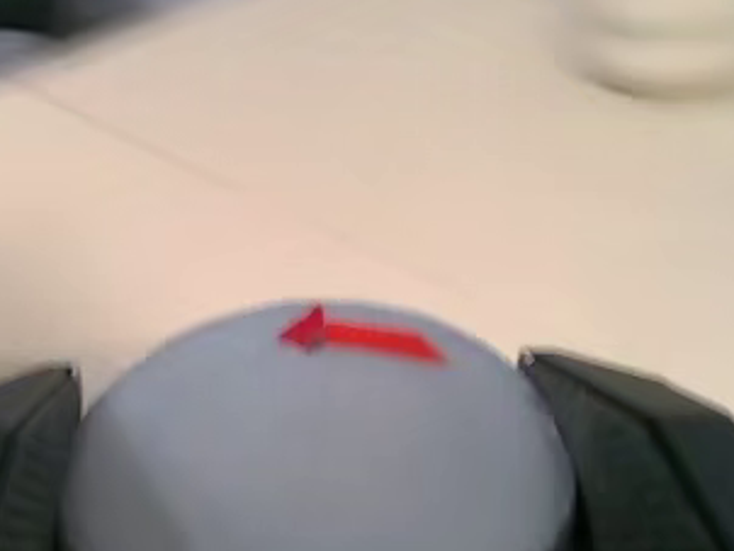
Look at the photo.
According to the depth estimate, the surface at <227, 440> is 9.0 centimetres from the camera.
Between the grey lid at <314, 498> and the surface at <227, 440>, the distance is 1.2 centimetres.
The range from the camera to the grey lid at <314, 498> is 8.3 centimetres.
